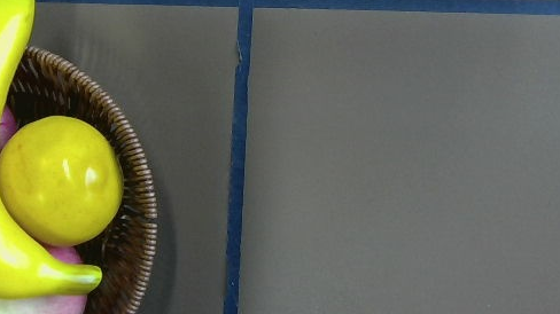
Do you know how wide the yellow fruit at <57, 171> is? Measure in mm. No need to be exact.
Close to 75 millimeters.

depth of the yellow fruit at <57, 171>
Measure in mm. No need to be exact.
Roughly 299 millimeters.

